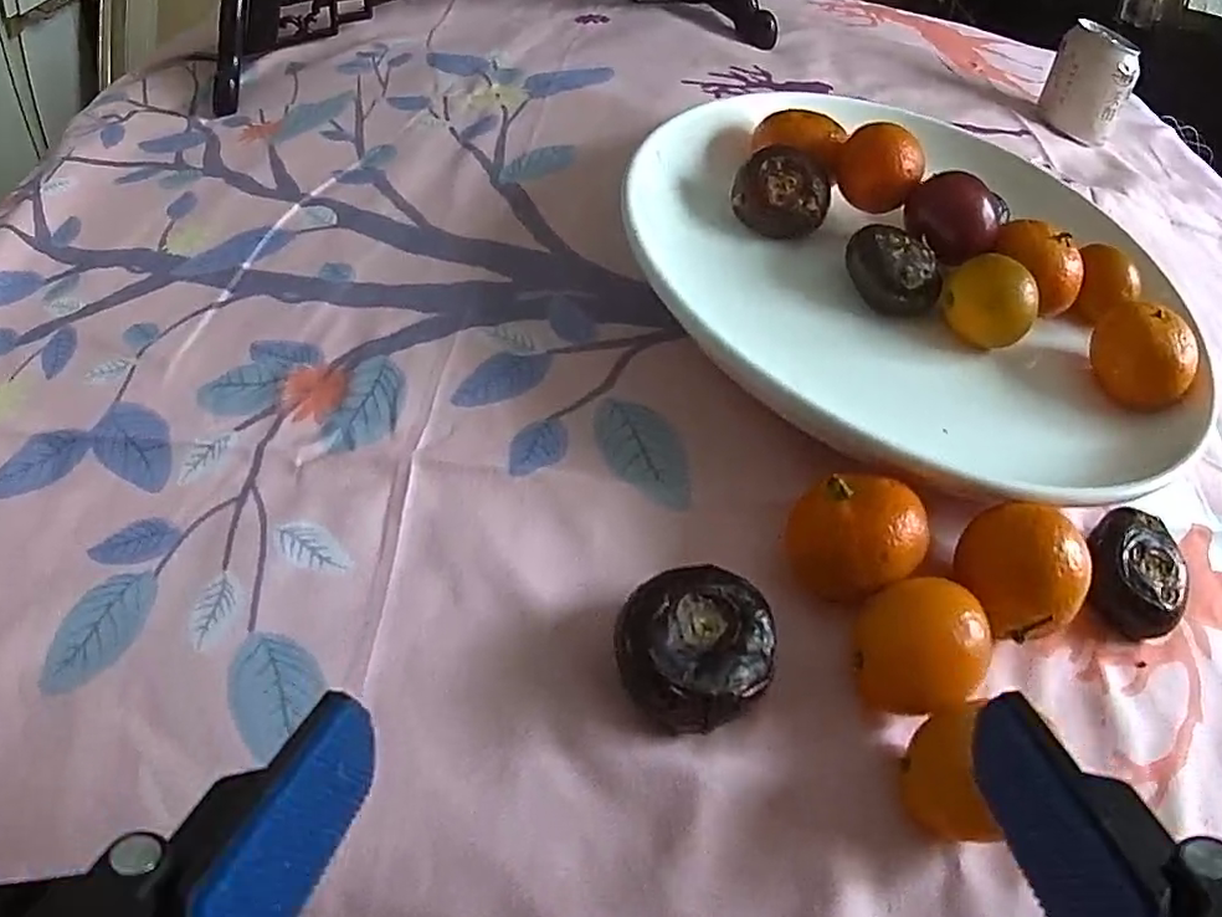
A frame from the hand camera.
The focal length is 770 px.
- Can I get the width of the dark brown wrinkled fruit at 693,638?
(A) 2.6 cm (B) 5.7 cm (C) 8.5 cm (D) 3.8 cm
- (D) 3.8 cm
- Taking depth into account, what's the distance between the orange at 920,655 and the white plate at 1025,419?
(A) 5.8 cm (B) 2.7 cm (C) 1.2 cm (D) 12.7 cm
- (D) 12.7 cm
- Between the wrinkled dark purple fruit at 776,189 and the orange at 920,655, what's closest to the camera?
(A) the orange (B) the wrinkled dark purple fruit
- (A) the orange
